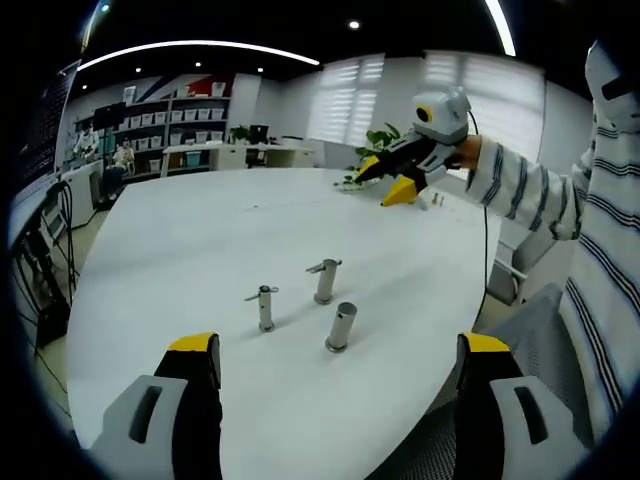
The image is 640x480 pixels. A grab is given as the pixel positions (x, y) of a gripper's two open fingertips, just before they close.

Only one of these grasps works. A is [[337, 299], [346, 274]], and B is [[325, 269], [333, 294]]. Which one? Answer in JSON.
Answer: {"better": "B", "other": "slips"}

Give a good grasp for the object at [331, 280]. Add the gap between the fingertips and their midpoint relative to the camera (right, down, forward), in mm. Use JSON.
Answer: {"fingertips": [[309, 285], [341, 279]], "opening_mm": 48, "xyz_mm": [-11, 50, 282]}

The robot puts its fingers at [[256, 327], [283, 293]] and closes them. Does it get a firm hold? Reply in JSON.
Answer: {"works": true}

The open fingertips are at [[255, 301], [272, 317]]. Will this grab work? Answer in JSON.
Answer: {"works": true}

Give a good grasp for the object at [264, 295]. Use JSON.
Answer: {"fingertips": [[236, 314], [294, 304]]}

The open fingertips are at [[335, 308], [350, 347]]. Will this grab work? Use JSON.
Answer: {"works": true}

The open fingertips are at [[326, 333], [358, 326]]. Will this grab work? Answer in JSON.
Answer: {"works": true}

